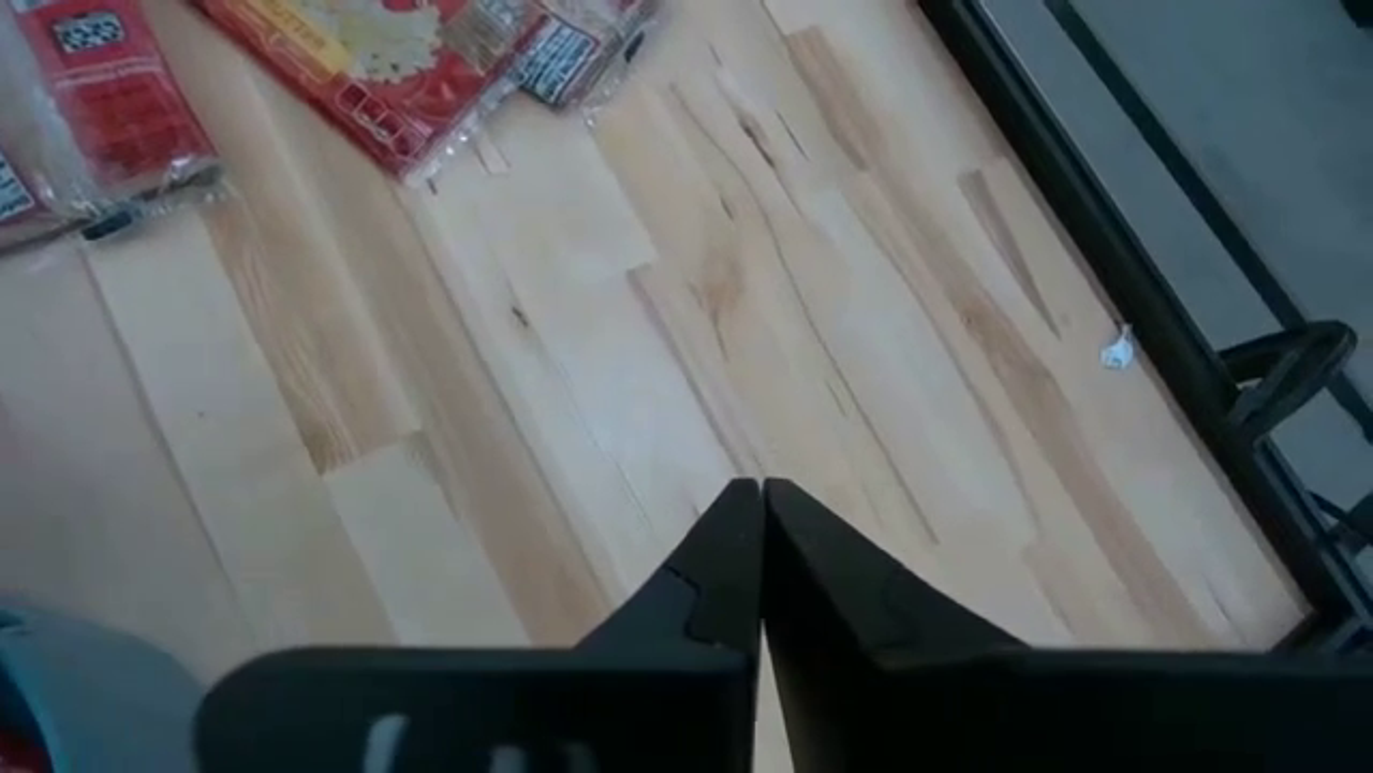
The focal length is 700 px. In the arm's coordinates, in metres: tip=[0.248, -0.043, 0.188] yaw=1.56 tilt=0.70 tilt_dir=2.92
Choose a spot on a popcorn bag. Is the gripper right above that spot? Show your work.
Popcorn bag: at (108, 151)
Where the gripper would land: (635, 578)
Offset right in the picture ≈ -0.226 m
Offset up in the picture ≈ 0.163 m
Picture right, in the arm's axes = (cos(yaw), sin(yaw)) = (cos(1.56), sin(1.56)) = (0.011, 1.000)
Picture up, in the arm's axes = (-sin(yaw), cos(yaw)) = (-1.000, 0.011)
Move = offset right × picture right + offset up × picture up = -0.226 × (0.011, 1.000) + 0.163 × (-1.000, 0.011) = (-0.165, -0.224) m
New position = tip + move = (0.248, -0.043) + (-0.165, -0.224) = (0.083, -0.267) m
Length of the move = √((-0.165)² + (-0.224)²) = 0.278 m
Lined up (within 0.02 m)? 0.278 ≥ 0.02, so no
